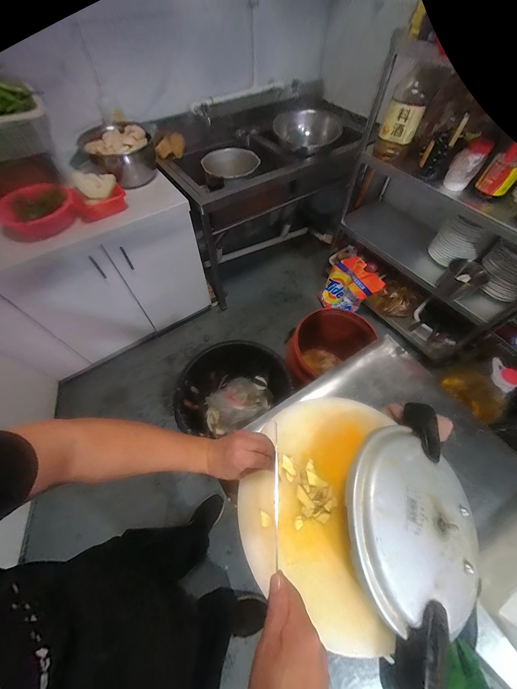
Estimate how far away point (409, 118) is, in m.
1.040
